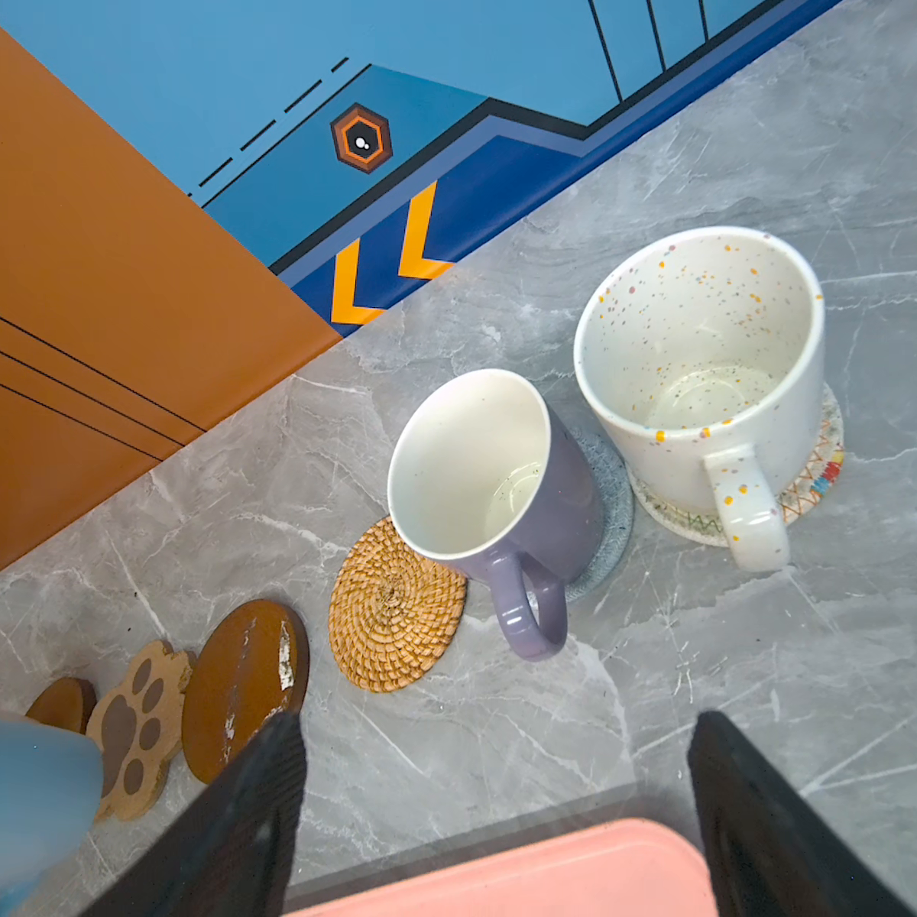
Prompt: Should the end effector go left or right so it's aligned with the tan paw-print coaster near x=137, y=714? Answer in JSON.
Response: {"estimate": "left"}

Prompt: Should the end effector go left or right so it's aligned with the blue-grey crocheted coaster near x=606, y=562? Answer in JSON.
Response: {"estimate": "right"}

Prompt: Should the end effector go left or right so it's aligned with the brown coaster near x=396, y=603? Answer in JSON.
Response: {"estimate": "left"}

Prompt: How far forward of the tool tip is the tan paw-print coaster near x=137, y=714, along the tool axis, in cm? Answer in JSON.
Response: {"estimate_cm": 20.7}

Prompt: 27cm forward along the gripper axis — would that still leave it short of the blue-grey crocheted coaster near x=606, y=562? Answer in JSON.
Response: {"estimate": false}

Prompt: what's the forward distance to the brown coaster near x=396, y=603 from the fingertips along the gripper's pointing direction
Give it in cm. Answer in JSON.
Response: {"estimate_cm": 18.8}

